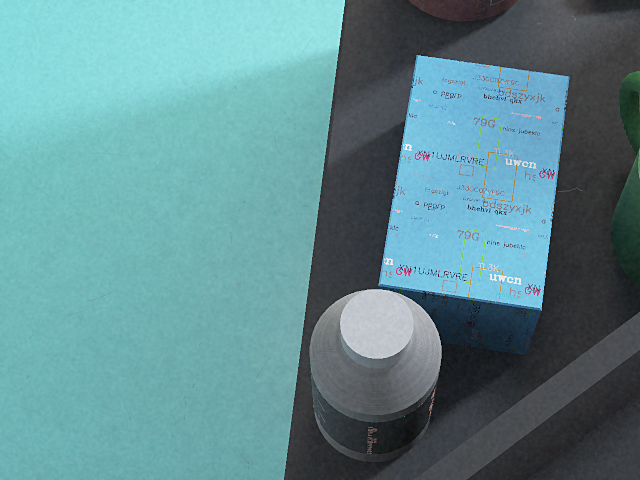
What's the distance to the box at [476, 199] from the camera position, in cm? 68.6
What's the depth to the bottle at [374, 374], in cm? 62.0
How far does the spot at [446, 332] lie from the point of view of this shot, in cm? 71.3
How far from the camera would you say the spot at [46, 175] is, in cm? 154.2
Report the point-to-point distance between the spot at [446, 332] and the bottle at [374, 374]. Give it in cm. 10.2
